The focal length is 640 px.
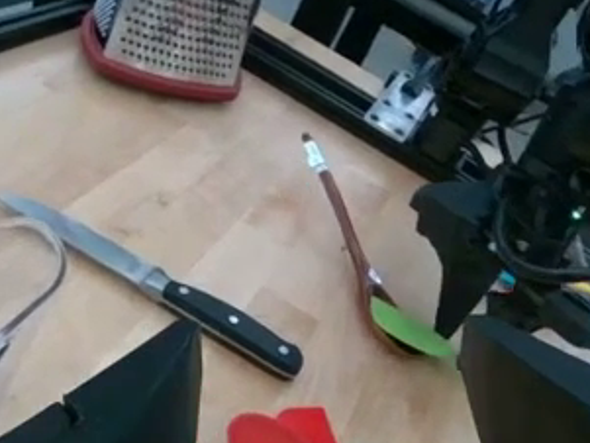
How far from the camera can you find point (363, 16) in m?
1.015

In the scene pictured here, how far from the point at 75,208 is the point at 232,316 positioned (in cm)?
13.5

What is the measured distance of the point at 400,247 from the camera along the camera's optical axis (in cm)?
56.1

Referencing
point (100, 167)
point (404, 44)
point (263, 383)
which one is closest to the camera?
point (263, 383)

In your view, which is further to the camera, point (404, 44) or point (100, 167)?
point (404, 44)

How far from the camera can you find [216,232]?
1.553 ft

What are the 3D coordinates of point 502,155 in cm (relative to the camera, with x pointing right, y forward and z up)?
(21.3, 66.3, 6.7)

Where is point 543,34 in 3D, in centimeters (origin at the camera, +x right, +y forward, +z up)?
(22.2, 57.7, 16.7)

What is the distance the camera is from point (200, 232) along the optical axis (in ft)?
1.528

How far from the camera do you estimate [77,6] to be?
1.991 ft

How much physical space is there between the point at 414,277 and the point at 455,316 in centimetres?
9.0

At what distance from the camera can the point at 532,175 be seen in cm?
40.7

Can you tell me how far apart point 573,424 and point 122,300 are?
34.4 centimetres

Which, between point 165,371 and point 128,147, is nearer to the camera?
point 165,371

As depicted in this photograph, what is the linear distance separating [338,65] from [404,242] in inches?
12.43

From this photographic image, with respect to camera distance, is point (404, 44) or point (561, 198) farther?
point (404, 44)

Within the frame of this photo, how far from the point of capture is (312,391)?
398 millimetres

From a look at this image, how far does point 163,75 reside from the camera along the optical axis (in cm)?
56.3

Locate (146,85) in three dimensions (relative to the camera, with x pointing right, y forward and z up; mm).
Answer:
(-133, 562, 121)

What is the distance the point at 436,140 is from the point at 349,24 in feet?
1.450

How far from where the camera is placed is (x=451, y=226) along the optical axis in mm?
413

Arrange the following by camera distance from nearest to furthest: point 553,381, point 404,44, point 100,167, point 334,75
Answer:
point 553,381
point 100,167
point 334,75
point 404,44

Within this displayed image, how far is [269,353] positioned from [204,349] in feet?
0.130
